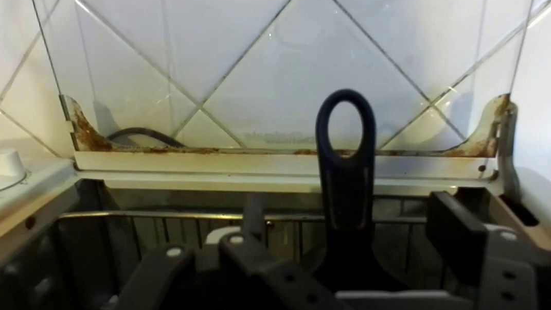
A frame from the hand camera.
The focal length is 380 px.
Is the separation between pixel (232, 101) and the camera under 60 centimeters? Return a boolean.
True
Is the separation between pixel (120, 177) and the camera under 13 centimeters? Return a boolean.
False
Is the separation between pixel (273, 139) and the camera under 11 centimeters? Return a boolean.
False
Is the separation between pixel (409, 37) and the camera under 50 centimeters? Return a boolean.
True
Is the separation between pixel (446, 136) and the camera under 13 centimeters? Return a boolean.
False
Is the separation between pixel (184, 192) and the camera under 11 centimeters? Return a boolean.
False
